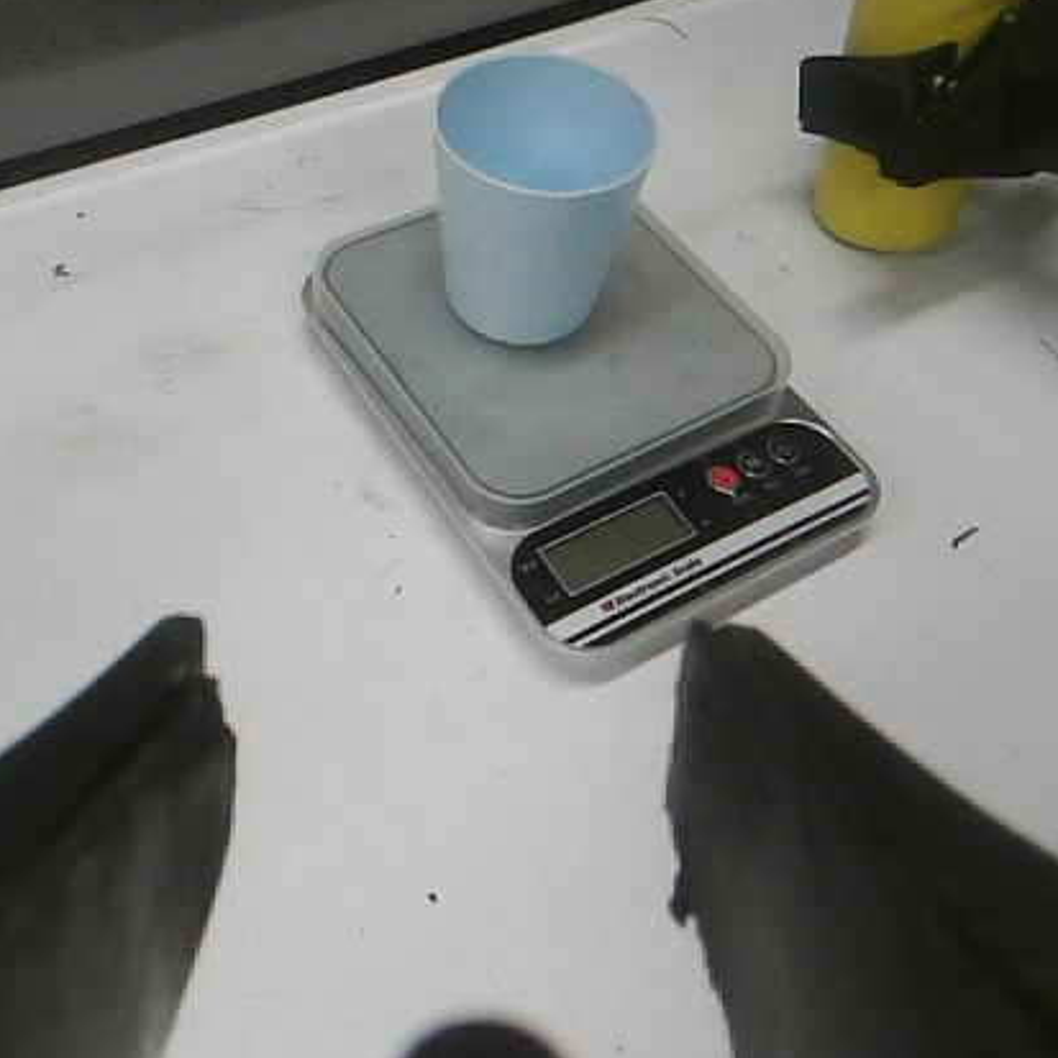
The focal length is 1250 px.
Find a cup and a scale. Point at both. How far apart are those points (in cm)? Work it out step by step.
Cup: at (544, 137), depth ~ 45.2 cm
Scale: at (634, 470), depth ~ 44.2 cm
Difference in the image plane ~ 12.3 cm
Depth difference = 45.2 - 44.2 = 1.0 cm
Total distance = sqrt(difference in the image plane**2 + depth difference**2) = sqrt(12.3**2 + 1.0**2) = 12.3 cm
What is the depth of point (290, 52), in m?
0.596
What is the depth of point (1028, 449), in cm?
49.9
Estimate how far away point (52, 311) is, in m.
0.509
